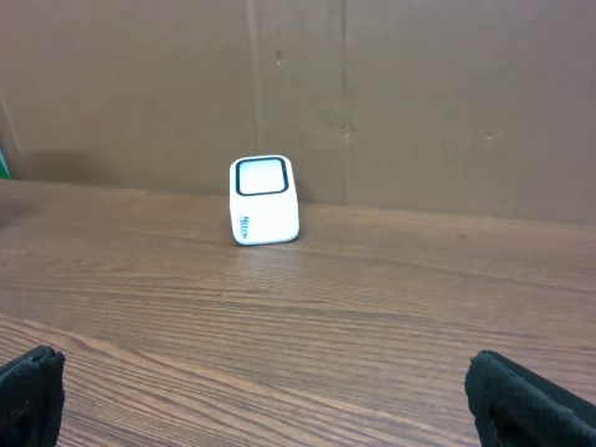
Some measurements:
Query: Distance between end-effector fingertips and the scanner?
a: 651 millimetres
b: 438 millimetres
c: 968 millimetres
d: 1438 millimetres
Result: b
